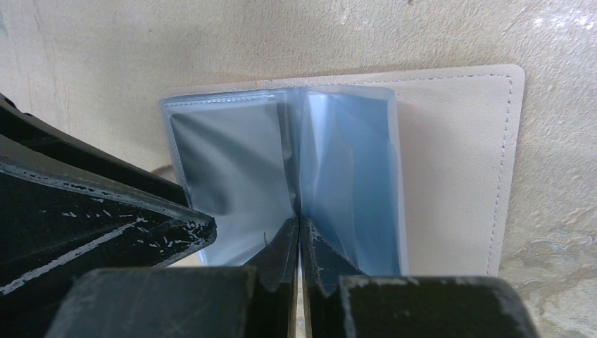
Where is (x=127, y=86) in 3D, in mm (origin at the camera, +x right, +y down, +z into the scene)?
(-105, -51, 179)

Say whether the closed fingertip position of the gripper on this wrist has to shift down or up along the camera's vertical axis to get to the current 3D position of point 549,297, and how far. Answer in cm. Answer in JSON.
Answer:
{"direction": "down", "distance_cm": 2.2}

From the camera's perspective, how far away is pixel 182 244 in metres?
0.12

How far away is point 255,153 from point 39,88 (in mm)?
197

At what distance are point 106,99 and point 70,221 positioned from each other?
122 mm

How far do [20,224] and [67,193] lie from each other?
0.01m

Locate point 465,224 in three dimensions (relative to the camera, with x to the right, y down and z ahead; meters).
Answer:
(0.065, 0.020, 0.122)

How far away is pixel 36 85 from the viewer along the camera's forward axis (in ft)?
0.72

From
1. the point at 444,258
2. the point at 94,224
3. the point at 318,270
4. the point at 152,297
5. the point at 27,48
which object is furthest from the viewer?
the point at 27,48

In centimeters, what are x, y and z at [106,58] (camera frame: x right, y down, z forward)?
(-11.7, -6.8, 17.9)

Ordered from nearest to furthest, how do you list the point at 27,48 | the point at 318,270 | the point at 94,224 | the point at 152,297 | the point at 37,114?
the point at 152,297, the point at 318,270, the point at 94,224, the point at 27,48, the point at 37,114

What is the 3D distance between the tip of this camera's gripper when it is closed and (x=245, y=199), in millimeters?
30

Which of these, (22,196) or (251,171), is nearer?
(22,196)

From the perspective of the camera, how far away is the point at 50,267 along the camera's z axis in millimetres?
98

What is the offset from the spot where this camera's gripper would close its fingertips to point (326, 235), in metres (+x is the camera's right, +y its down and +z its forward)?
(0.012, 0.002, -0.010)

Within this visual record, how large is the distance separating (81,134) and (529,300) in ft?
0.92

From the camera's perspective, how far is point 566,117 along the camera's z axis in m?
0.10

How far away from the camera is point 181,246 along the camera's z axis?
125mm

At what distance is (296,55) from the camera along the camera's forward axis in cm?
12.8

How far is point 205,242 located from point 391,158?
0.09 m

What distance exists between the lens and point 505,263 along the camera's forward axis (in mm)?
121

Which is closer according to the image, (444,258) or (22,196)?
(22,196)

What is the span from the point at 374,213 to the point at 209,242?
0.234 feet

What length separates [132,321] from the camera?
2.9 cm

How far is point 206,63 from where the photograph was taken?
0.488 ft

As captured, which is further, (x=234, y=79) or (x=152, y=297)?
(x=234, y=79)

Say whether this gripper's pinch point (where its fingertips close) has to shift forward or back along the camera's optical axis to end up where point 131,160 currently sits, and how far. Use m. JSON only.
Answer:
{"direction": "forward", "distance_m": 0.055}
